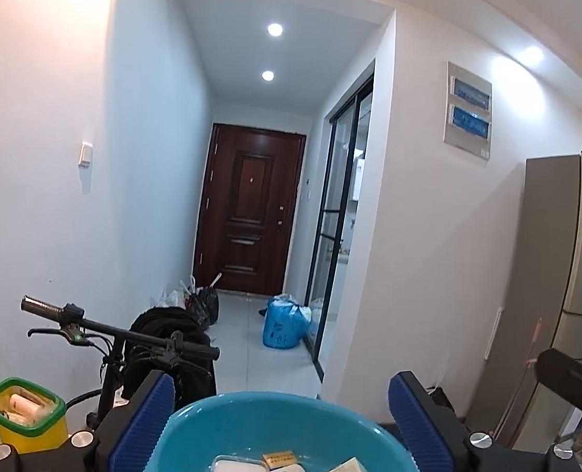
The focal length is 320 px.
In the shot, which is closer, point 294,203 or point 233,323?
point 233,323

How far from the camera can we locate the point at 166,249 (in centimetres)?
256.1

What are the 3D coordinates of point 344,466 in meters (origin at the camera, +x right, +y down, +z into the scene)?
(0.075, 0.302, 0.339)

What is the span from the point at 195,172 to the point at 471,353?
304.8cm

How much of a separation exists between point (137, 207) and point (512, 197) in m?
2.212

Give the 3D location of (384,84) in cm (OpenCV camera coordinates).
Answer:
(49.7, -82.7, 152.2)

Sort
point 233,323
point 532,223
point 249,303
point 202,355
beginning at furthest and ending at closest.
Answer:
point 249,303 > point 233,323 > point 532,223 > point 202,355

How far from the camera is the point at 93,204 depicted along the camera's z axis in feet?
3.902

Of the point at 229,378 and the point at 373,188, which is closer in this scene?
the point at 373,188

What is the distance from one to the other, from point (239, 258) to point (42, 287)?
127.91 inches

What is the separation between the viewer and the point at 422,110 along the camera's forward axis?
4.712 feet

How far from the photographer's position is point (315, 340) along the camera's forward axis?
2.506m

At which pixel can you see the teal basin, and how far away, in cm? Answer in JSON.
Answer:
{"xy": [401, 461], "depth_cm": 32.7}

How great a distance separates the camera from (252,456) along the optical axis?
400 millimetres

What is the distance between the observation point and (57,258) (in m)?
0.928

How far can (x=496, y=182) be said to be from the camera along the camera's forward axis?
1.512 metres

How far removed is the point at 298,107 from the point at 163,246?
2360 mm

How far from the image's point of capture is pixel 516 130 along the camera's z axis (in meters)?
1.505
